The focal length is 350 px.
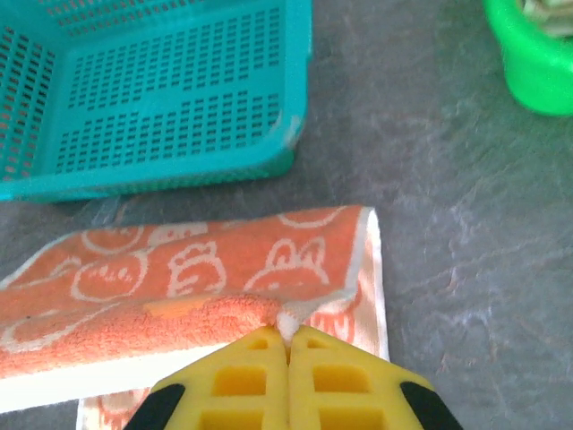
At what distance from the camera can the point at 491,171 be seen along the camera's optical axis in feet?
0.825

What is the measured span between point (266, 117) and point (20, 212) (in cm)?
29.2

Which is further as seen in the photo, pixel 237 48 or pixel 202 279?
pixel 237 48

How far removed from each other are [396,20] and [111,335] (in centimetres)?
32.3

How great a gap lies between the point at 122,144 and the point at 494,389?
37.5 centimetres

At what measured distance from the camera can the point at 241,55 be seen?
1.117 ft

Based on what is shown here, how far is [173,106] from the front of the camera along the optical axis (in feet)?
1.142

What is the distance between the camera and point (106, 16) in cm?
37.8

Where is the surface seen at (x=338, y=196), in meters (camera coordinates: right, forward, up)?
(0.039, 0.279, 0.012)

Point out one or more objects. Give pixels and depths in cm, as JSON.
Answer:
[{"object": "towel", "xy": [206, 269], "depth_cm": 23.4}]

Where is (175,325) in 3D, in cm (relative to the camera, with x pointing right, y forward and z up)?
(-3.7, 11.3, -3.7)

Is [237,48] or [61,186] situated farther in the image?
[237,48]

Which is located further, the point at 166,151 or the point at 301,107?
the point at 166,151

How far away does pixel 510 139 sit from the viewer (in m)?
0.253

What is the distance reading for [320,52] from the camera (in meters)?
0.321

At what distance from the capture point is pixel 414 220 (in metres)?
0.258

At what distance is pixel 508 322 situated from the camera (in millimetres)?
224

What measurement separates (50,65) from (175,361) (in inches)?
16.61
